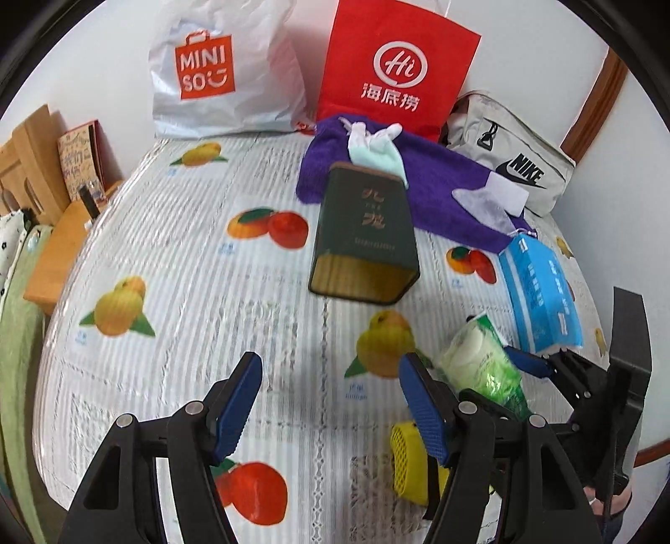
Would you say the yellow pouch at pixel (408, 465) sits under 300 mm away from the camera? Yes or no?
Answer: Yes.
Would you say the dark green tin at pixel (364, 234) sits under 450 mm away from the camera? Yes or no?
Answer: Yes.
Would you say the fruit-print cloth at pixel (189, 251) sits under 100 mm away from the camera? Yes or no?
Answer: No.
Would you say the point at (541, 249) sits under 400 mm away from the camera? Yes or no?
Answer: Yes.
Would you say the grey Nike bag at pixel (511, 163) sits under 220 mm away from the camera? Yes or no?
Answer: No.
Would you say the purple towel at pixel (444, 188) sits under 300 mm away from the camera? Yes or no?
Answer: No.
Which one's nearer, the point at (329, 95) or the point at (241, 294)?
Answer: The point at (241, 294).
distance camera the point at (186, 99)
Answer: ~243 mm.
